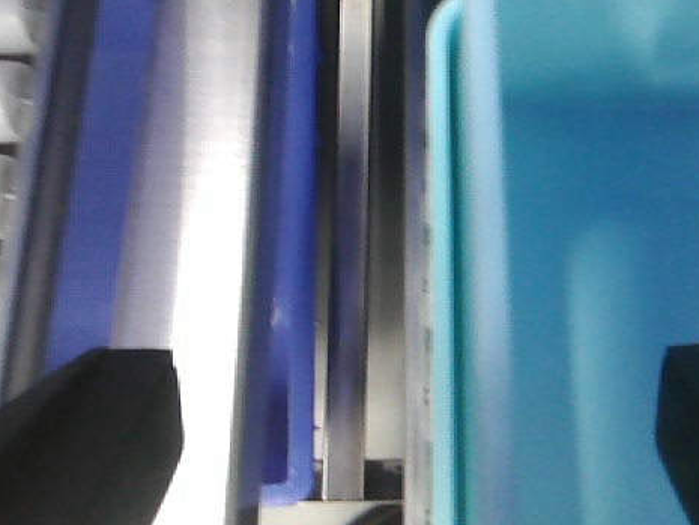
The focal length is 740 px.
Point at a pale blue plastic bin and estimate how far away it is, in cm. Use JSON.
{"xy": [672, 97], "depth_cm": 23.2}
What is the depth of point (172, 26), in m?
0.24
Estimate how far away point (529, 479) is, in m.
0.22
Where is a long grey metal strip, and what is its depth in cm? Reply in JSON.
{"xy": [184, 295], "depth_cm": 21.8}
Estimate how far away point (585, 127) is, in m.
0.24
